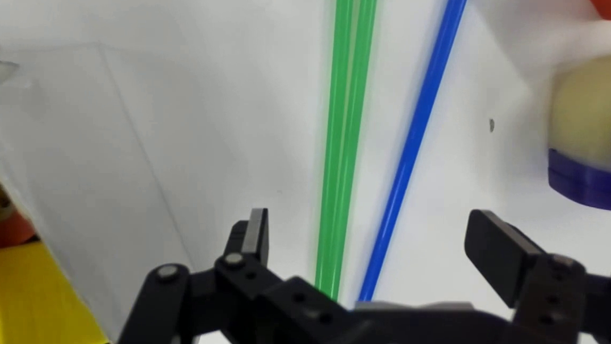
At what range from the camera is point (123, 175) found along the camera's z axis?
0.573 feet

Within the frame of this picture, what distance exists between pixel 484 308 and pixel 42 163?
0.26 m

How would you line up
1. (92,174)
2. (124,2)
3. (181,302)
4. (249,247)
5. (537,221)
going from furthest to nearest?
(537,221)
(124,2)
(92,174)
(249,247)
(181,302)

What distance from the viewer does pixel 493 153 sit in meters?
0.21

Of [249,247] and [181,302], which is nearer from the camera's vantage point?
[181,302]

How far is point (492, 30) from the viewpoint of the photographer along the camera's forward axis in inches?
7.28

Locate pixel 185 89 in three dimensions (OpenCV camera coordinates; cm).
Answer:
(-6.5, -4.4, 19.4)

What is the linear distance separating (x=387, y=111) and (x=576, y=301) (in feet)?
0.42

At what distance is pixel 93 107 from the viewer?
6.49 inches

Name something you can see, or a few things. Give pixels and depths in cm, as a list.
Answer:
- blue stick (418, 123): 20.0 cm

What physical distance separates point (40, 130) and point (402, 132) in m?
0.17

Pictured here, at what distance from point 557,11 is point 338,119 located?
11.7 centimetres

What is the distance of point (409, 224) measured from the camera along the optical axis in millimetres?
226

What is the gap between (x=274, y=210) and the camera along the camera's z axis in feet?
0.72

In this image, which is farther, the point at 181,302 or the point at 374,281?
the point at 374,281

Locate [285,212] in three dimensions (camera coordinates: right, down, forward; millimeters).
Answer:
(-12, 25, 222)

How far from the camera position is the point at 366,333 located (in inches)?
3.00

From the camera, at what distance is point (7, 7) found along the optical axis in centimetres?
17.8
